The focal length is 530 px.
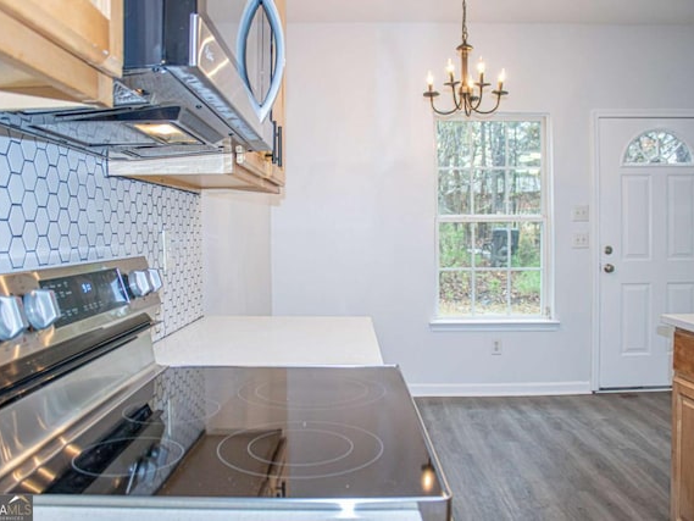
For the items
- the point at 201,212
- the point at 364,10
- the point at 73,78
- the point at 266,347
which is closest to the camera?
the point at 73,78

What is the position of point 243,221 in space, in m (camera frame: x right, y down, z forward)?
(-0.57, -0.21, 2.92)

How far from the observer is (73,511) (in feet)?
2.01

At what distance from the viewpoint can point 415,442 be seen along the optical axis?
802mm

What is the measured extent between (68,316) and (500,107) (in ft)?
11.3

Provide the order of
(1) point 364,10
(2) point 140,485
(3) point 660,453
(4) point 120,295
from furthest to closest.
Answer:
(1) point 364,10 > (3) point 660,453 > (4) point 120,295 > (2) point 140,485

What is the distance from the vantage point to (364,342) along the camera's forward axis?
1.64 meters

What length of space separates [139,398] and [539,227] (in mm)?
3392

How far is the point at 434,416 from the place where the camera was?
337 cm

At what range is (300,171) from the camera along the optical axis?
3.79m

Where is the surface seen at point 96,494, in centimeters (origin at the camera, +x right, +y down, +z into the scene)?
(-30, 28, 63)

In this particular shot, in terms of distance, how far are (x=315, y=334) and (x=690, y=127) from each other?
349 cm

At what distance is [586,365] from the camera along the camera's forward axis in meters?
3.84

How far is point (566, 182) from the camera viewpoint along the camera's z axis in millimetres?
3781

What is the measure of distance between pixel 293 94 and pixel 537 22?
1.76 meters

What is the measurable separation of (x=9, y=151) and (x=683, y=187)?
419 cm

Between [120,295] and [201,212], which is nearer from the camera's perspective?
[120,295]

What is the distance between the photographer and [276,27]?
93 cm

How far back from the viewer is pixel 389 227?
3792 mm

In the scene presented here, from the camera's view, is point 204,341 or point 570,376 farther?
point 570,376

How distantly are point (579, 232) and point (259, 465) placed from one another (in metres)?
3.58

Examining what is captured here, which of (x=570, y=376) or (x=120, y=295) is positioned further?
(x=570, y=376)

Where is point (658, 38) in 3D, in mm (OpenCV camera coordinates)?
(2196, -1568, 3779)
